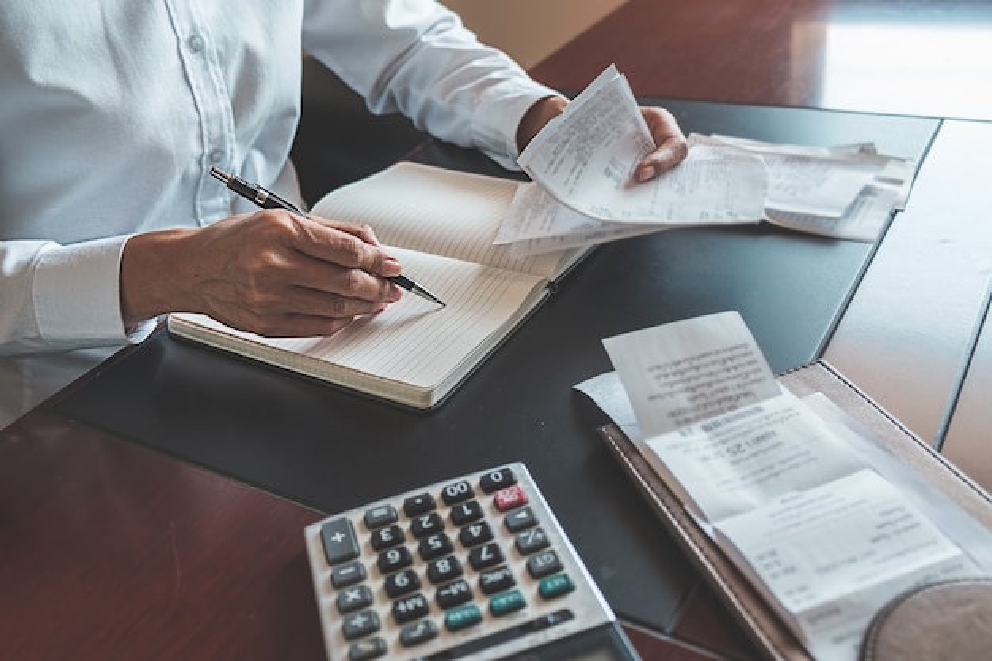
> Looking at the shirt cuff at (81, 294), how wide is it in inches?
2.4in
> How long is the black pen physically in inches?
6.5in
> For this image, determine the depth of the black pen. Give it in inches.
36.1in
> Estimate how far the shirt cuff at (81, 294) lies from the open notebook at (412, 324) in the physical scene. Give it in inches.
7.7in
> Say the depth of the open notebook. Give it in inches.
33.9in
